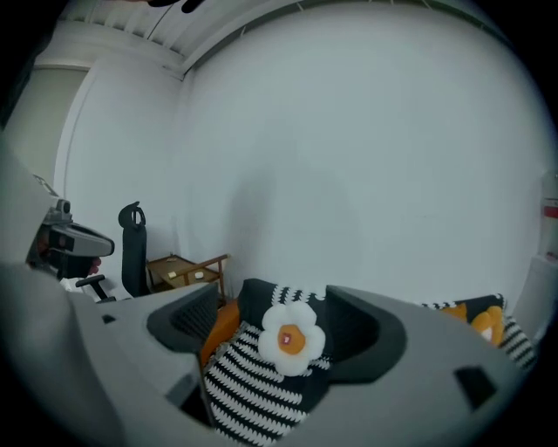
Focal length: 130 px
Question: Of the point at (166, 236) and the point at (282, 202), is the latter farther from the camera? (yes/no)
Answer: No.

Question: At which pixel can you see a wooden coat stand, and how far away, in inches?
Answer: Not in view.

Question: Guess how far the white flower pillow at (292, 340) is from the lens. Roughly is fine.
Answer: Roughly 17 in.

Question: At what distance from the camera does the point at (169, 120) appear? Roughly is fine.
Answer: Roughly 36 in.

